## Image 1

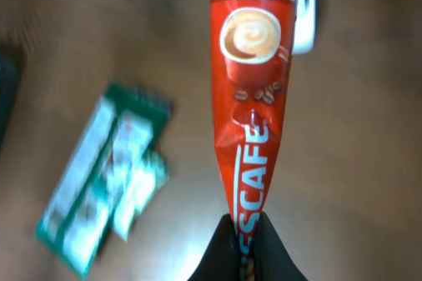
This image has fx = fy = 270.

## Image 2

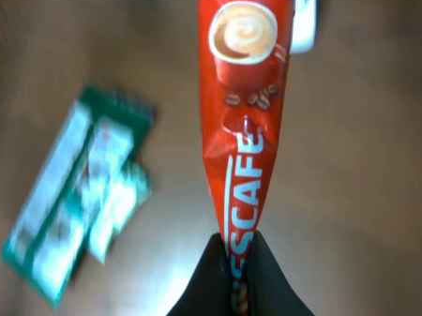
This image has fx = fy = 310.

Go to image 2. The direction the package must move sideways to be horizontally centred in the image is right.
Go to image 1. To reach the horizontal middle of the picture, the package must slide right.
